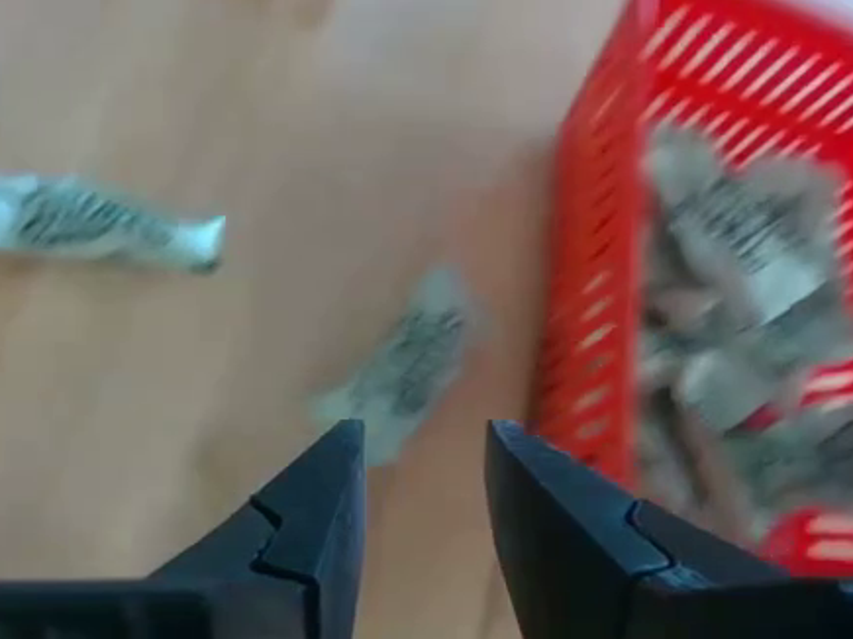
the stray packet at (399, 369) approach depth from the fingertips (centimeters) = 5.2
